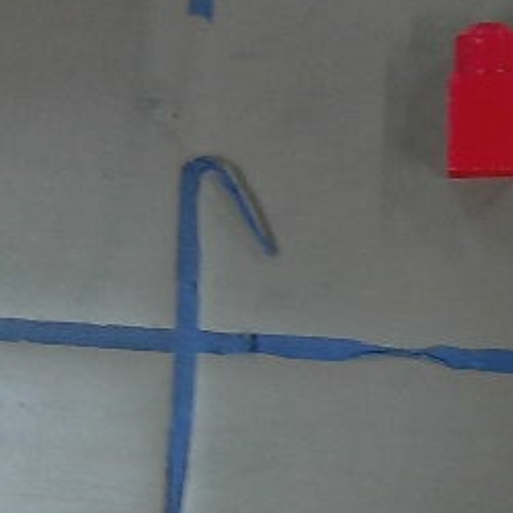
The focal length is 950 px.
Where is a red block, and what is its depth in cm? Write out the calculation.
Position in the image: (487, 85)
Edges: (489, 23), (489, 175)
Size in the image = 175 - 23 = 152 px
Physical size ≈ 5.9 cm
Distance from the camera = focal length · physical size / size in the image = 950 · 5.9 / 152 = 36.9 cm
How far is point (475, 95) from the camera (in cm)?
36.6
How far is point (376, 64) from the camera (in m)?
0.396
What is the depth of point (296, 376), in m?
0.412
